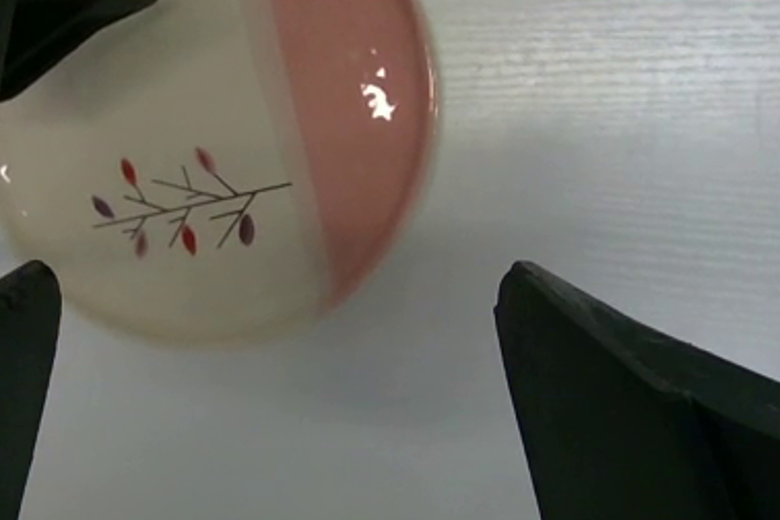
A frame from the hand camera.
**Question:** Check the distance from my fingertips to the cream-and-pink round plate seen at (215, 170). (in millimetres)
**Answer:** 195

